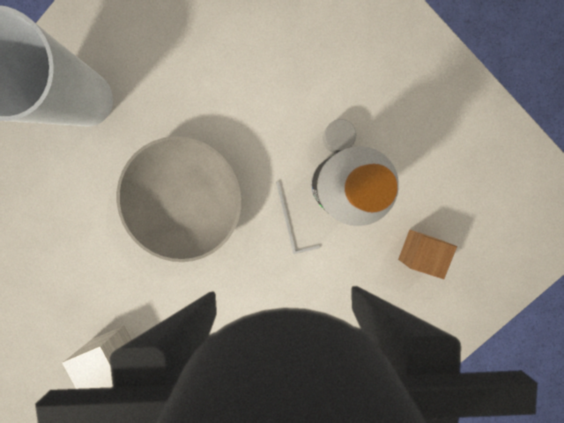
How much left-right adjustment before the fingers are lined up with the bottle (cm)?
4.7 cm right.
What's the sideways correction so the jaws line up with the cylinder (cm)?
Maybe 5.5 cm right.
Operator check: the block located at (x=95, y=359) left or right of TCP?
From what I can see, left.
